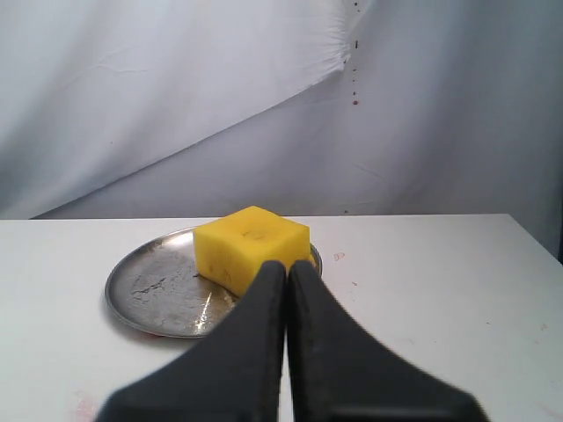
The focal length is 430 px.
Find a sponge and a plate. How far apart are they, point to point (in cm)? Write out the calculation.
Sponge: at (233, 245), depth: about 50.1 cm
Plate: at (157, 294), depth: about 52.1 cm
Difference in the image plane: about 11.1 cm
Depth difference = 52.1 - 50.1 = 2.0 cm
Distance = sqrt(difference in the image plane^2 + depth difference^2) = sqrt(11.1^2 + 2.0^2) = 11.3 cm
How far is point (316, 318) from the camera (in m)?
0.088
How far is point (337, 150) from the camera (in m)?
0.944
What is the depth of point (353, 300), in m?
0.499
